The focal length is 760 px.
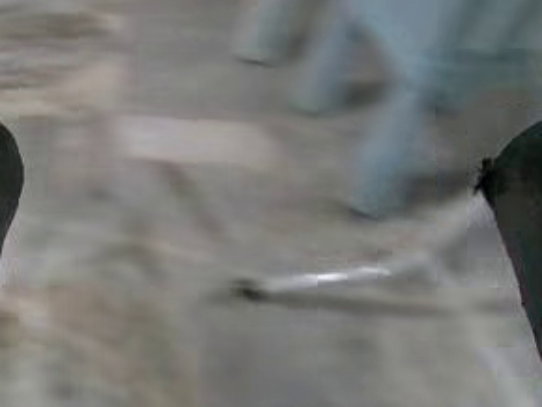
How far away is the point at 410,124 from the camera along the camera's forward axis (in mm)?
1098

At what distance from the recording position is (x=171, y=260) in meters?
1.082

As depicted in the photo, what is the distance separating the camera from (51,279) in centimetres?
101.7

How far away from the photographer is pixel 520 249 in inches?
4.03

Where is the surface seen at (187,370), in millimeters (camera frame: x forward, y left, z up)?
(973, 107, -209)

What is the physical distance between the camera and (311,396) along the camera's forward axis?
38.93 inches

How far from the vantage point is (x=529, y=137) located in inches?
4.23

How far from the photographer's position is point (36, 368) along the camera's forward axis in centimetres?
93.1

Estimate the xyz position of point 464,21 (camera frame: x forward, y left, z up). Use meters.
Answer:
(0.986, -0.248, 0.236)

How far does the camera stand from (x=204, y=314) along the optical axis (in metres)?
1.032

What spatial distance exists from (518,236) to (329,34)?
1.200 metres

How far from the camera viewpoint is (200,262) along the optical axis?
109.2 cm

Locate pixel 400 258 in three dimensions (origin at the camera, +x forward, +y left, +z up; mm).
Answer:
(1009, -165, -69)
